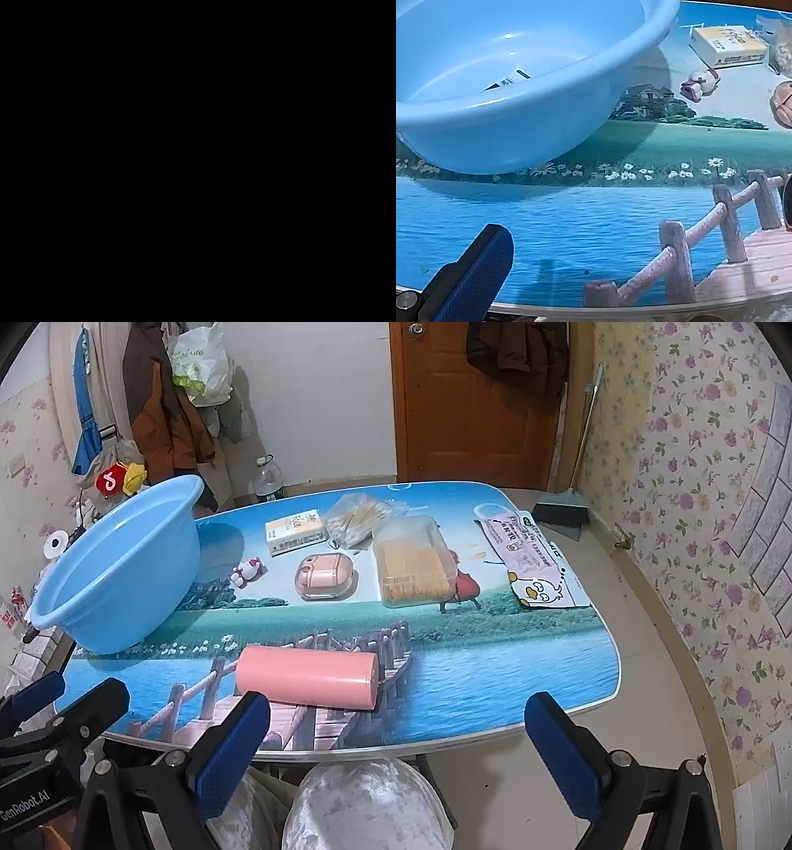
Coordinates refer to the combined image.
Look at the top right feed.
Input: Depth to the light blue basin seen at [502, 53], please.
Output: 30.7 centimeters
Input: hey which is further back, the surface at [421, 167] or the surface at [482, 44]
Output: the surface at [482, 44]
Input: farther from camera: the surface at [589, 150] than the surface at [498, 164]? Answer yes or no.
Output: yes
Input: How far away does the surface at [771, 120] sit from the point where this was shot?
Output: 24.4 centimeters
